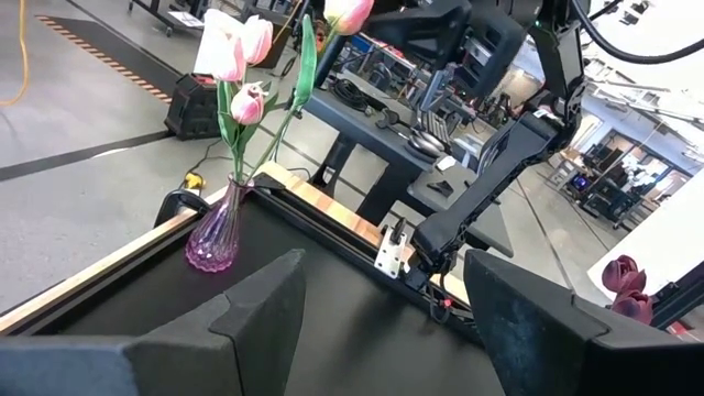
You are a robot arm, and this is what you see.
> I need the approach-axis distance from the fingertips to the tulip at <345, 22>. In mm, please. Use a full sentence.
The along-axis distance from the fingertips to the tulip at <345, 22> works out to 221 millimeters.
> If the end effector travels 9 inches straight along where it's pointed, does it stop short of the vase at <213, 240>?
Yep
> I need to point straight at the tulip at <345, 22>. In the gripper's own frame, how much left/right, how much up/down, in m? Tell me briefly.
The gripper should go 0.019 meters left and 0.093 meters up.
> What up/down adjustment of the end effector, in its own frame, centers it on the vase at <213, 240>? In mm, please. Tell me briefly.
It's 161 millimeters down.
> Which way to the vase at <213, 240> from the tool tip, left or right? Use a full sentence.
In this image, the vase at <213, 240> sits on the gripper's left.
